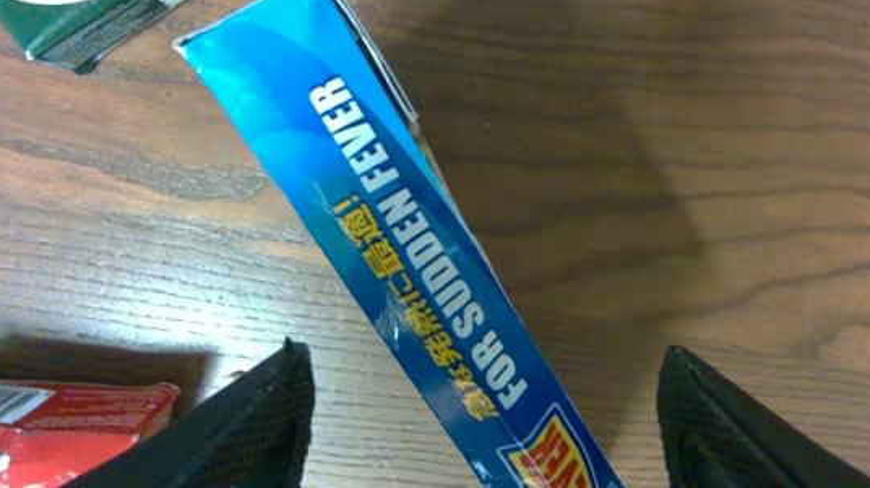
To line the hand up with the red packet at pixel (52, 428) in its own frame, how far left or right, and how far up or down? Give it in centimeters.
12.3 centimeters to the left / 5.1 centimeters down
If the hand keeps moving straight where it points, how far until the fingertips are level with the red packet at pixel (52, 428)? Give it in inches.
1.3 inches
